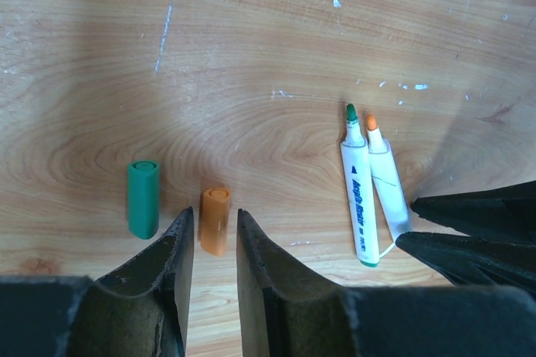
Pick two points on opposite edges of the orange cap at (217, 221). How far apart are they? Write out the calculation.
Real span ≈ 1.2 cm
Opposite edges: (200, 220), (227, 222)
Apparent span = √((227 - 200)² + (222 - 220)²) = 27 px
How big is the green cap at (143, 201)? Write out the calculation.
Real span ≈ 3.3 cm
Opposite edges: (143, 161), (143, 239)
Apparent span = 239 - 161 = 78 px
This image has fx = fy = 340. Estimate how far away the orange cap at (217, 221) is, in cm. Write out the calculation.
Distance = focal length × real span / apparent span = 340 × 1.2 / 27 = 15.1 cm
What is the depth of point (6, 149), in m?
0.113
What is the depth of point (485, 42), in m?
0.169
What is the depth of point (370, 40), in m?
0.144
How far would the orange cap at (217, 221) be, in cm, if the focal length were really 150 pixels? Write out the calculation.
Distance = focal length × real span / apparent span = 150 × 1.2 / 27 = 6.7 cm
